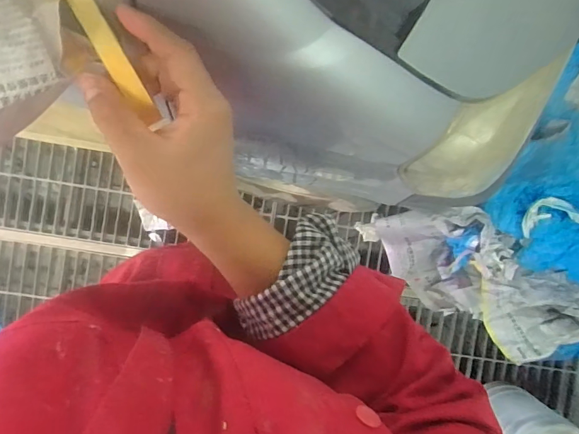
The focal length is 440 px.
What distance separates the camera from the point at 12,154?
1416 millimetres

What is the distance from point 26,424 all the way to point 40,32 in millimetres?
221

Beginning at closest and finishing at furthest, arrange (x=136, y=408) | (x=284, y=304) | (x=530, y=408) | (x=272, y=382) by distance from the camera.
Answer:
1. (x=136, y=408)
2. (x=272, y=382)
3. (x=284, y=304)
4. (x=530, y=408)

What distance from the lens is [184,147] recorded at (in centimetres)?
29.0

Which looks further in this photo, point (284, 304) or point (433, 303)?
point (433, 303)

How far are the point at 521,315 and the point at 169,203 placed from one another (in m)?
1.38

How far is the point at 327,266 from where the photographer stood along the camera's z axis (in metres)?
0.33

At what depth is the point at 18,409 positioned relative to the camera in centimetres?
21.3

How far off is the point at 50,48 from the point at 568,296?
1.47 meters

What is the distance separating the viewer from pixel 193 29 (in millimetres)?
317

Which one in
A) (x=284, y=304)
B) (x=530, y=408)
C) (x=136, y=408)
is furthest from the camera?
(x=530, y=408)

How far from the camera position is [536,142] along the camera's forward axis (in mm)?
1336

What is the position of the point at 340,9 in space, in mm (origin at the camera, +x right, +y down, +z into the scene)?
(38, -153, 330)

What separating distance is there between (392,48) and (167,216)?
0.24 m

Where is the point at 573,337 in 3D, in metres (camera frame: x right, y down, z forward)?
(0.876, 0.372, 1.341)

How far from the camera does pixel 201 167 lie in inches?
11.68

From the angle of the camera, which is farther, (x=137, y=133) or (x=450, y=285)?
(x=450, y=285)

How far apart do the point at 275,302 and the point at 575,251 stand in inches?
47.74

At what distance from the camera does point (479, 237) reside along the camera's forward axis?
1.27 m

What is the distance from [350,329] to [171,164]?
7.04 inches

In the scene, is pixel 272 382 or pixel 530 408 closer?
pixel 272 382

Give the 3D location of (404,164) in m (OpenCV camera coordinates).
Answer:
(0.140, -0.063, 0.533)

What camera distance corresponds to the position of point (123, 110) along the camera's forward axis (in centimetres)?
28.3
